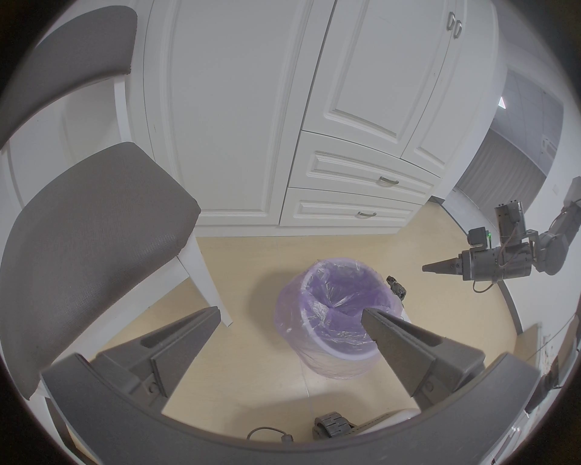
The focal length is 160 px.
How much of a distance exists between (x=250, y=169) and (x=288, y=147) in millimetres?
125

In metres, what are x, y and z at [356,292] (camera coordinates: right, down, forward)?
(0.173, 0.156, 0.375)

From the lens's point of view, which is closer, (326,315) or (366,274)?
(326,315)

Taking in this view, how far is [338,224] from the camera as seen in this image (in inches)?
27.57

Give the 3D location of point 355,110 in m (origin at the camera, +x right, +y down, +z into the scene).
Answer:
(0.177, -0.336, 0.340)

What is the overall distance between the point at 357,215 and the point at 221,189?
0.571 m

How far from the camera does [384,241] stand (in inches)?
33.04

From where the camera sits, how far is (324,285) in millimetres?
360

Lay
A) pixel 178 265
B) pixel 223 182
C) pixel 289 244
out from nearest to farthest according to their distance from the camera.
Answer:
pixel 178 265
pixel 223 182
pixel 289 244

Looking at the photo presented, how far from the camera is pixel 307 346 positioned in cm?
24.5

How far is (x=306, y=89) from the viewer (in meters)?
0.289

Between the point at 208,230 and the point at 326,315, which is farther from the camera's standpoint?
the point at 208,230

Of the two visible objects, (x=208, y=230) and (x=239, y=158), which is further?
(x=208, y=230)

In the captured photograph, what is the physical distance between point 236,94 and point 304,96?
0.159 metres

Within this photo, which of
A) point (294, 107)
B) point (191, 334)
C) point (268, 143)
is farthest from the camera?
point (268, 143)

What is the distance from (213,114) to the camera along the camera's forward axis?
0.964 ft

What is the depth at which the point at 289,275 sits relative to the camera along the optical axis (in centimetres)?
58.4

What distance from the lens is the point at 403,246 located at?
0.853 m

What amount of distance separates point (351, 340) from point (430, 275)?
899mm

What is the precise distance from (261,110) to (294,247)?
0.518m

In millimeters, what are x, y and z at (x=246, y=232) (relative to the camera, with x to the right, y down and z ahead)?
(-180, -1, 639)

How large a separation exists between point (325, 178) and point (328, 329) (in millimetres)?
436

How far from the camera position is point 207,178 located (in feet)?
1.373
